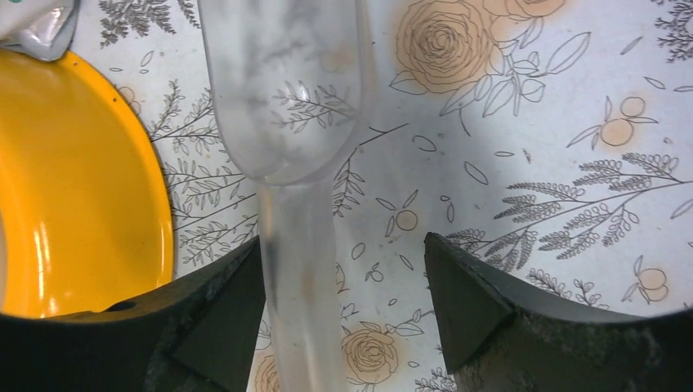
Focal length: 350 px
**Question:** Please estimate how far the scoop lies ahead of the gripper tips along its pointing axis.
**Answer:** 6.9 cm in the pointing direction.

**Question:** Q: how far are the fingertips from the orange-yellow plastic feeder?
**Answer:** roughly 10.9 cm

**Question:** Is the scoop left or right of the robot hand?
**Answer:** Left, as far as I can tell.

